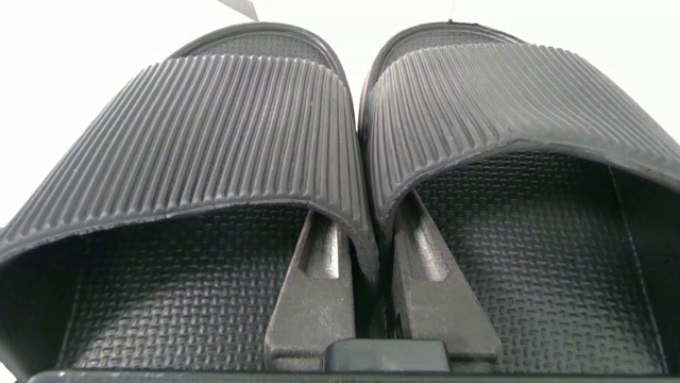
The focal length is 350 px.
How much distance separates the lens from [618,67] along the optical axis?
38.1cm

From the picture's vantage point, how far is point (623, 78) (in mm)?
374
